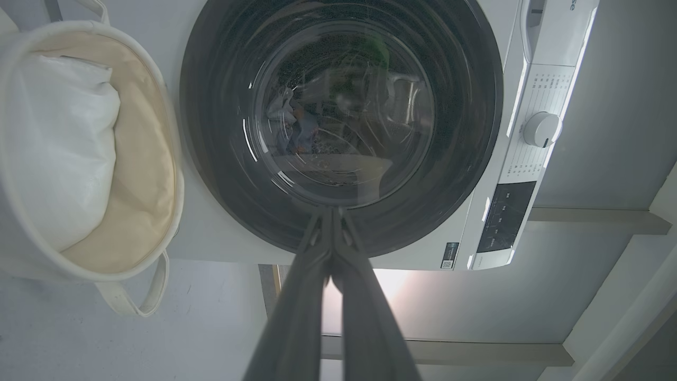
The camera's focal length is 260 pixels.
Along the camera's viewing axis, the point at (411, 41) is 380 mm out.
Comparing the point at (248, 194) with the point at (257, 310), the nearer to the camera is the point at (248, 194).
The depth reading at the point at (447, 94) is 401 mm.
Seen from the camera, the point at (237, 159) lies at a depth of 435 mm.
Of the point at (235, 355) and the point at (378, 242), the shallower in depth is the point at (378, 242).
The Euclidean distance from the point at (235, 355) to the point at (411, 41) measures 1402 mm.
